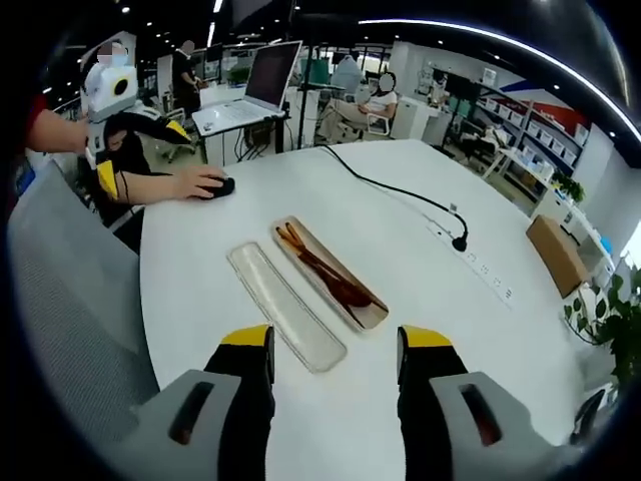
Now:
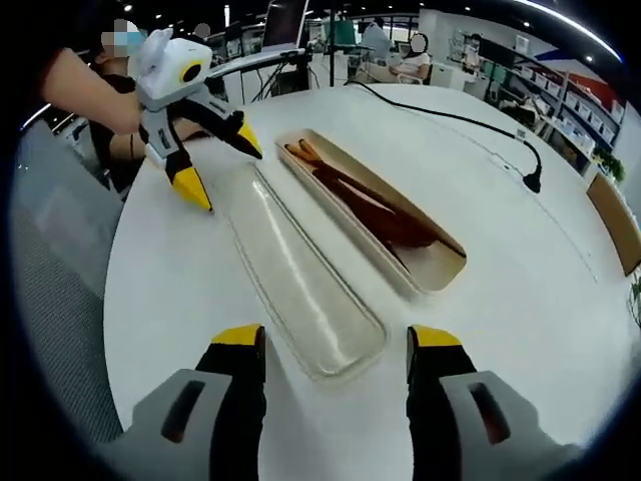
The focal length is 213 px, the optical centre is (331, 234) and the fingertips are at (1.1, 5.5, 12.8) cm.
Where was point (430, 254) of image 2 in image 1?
[368, 310]
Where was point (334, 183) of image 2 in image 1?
[314, 266]
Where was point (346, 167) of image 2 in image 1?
[321, 254]
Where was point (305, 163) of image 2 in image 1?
[293, 247]
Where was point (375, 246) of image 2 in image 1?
[338, 306]
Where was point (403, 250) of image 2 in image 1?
[353, 307]
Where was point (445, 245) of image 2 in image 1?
[376, 305]
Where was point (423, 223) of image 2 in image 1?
[365, 293]
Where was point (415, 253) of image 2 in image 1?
[360, 309]
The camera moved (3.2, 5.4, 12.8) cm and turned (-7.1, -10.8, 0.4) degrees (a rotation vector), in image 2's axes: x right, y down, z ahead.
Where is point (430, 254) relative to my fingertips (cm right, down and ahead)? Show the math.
Same point in image 1: (368, 310)
Lens distortion: too large to triangulate
Depth ≈ 13.4 cm
Right of the camera ≈ 6.8 cm
Down from the camera ≈ 1.3 cm
From the fingertips = (right, down, depth) - fingertips = (6.8, 1.3, 13.4) - (1.1, 5.5, 12.8) = (5.7, -4.2, 0.6) cm
Would closing now pinch that exact spot? no
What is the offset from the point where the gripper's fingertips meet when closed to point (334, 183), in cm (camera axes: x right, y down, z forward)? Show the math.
Same point in image 1: (314, 266)
Lens distortion: small
With the camera's turn undone = (314, 266) rotated by (7.1, 10.8, -0.4) degrees = (354, 239)
Parallax in y = 239 - 183 = 56 px
Pixels from centre = 239 - 234 = 5 px
Depth = (focal length × move down - pixels from centre × move ahead) / parallax = (213 × 5.4 - 5 × 12.8) / 56 = (1150.2 - 64) / 56 = 1086.2 / 56 = 19.4 cm
Right of the camera = (x - centre x) × depth / focal length = (334 - 331) × 19.4 / 213 = 0.3 cm
Down from the camera = (y - centre y) × depth / focal length = (183 - 234) × 19.4 / 213 = -4.6 cm
From the fingertips = (right, down, depth) - fingertips = (0.3, -4.6, 19.4) - (1.1, 5.5, 12.8) = (-0.8, -10.1, 6.6) cm
Would closing now pinch that exact spot? no
